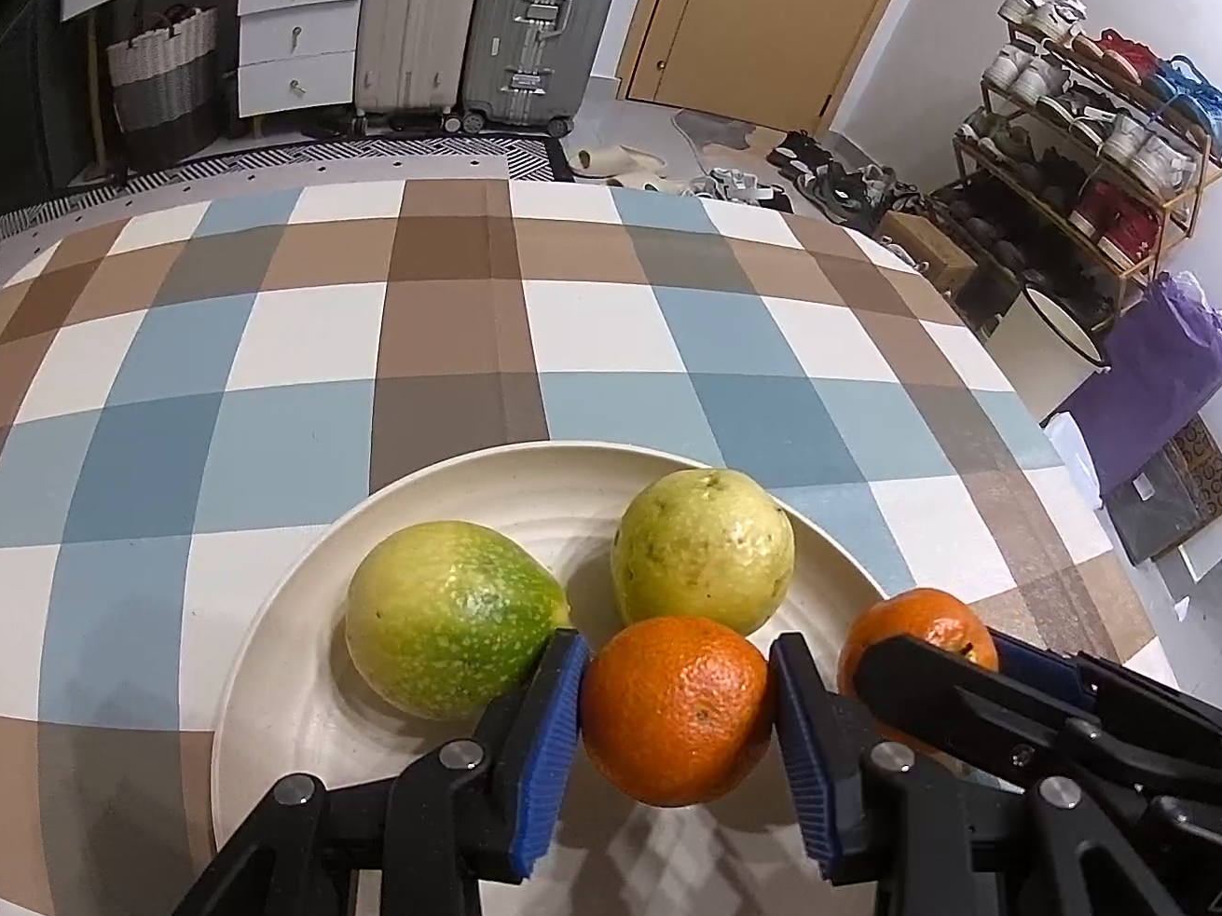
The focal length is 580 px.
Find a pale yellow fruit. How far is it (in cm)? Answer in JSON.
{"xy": [702, 563], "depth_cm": 15.7}
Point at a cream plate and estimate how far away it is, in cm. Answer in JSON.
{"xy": [278, 717], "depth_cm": 12.5}
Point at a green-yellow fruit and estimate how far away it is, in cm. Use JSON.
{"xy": [450, 619], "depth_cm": 12.4}
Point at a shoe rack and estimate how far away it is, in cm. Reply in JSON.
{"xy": [1098, 139], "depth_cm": 101.0}
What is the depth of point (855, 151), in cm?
244.6
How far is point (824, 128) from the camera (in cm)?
259.1
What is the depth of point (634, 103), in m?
2.124
